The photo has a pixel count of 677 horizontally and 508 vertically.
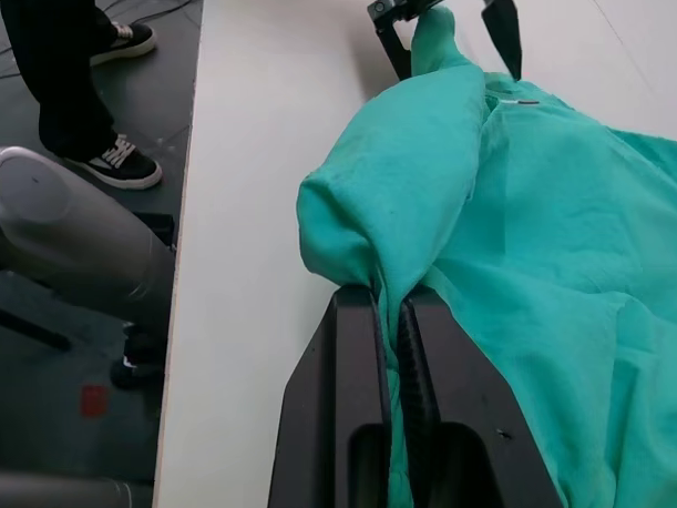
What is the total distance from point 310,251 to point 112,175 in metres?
1.101

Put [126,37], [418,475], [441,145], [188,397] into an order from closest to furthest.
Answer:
[418,475] < [441,145] < [188,397] < [126,37]

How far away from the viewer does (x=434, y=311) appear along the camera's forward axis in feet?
0.260

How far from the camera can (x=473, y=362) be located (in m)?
0.070

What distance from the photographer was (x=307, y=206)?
0.333 ft

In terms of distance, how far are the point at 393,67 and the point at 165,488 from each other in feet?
0.960

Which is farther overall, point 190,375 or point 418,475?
point 190,375

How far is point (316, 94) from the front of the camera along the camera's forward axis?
306 mm

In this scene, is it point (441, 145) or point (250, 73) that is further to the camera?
point (250, 73)

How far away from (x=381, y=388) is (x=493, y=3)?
0.925ft

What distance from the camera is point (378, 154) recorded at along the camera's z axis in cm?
10.6

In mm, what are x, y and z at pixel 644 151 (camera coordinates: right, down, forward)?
(208, -70, 296)

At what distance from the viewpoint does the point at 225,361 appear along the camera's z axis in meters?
0.213

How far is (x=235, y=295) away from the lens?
9.02 inches

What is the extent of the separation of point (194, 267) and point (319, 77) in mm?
171

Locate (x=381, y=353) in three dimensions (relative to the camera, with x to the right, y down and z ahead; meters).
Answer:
(0.007, 0.016, 0.071)

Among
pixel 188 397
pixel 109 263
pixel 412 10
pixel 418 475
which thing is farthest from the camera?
pixel 109 263

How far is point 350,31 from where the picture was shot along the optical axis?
1.131 ft

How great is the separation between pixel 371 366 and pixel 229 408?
15.7 centimetres

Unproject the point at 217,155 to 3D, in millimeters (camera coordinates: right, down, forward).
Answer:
(-75, -61, 270)

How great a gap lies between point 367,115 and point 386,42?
8.21 inches

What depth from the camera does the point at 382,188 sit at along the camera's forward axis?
99 millimetres

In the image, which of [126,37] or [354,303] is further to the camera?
[126,37]
